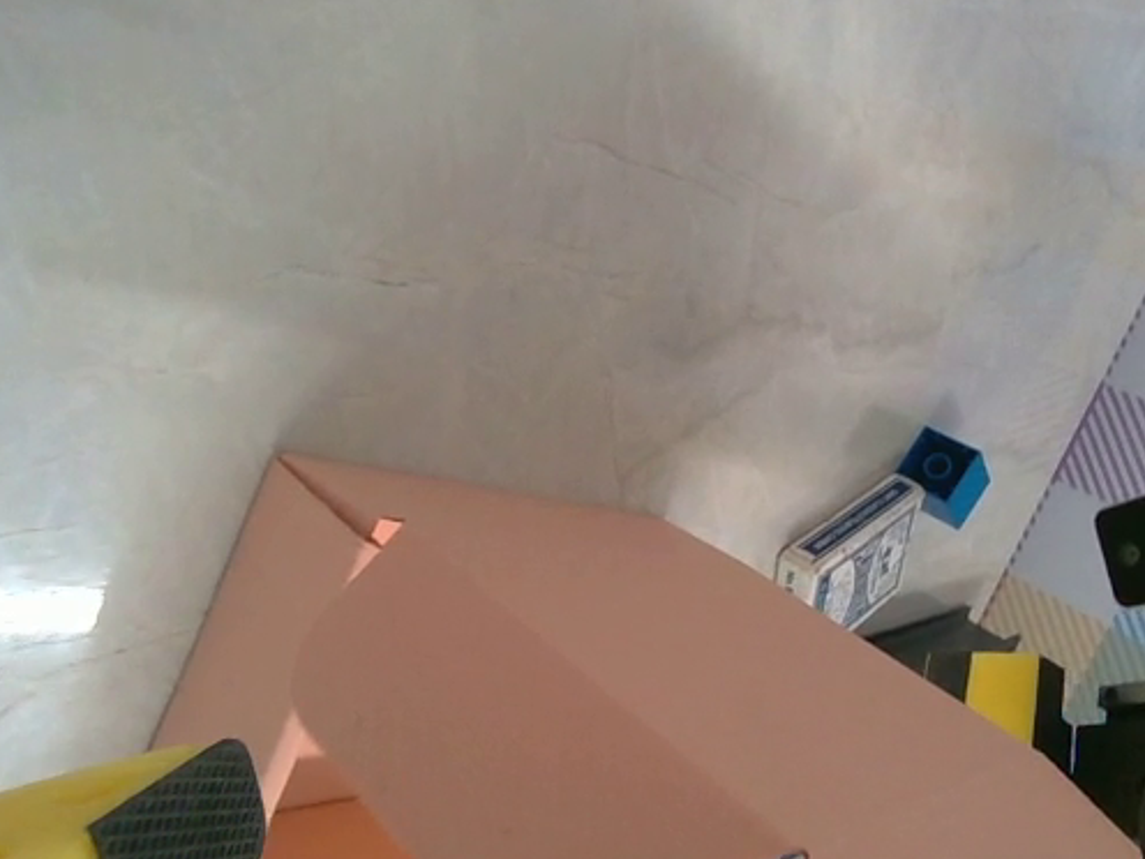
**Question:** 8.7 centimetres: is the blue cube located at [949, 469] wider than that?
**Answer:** No.

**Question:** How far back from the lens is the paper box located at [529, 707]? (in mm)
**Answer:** 142 millimetres.

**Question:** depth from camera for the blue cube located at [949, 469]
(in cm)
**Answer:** Roughly 44.9 centimetres.

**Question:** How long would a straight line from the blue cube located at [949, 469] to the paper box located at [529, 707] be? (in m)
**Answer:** Straight line: 0.345 metres.

